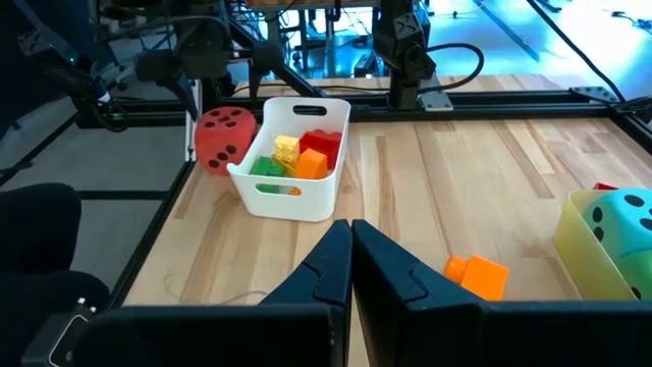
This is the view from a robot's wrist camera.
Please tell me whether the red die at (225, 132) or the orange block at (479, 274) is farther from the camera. The red die.
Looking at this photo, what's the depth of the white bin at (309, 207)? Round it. Maybe 42 cm.
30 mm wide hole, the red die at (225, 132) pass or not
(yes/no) No.
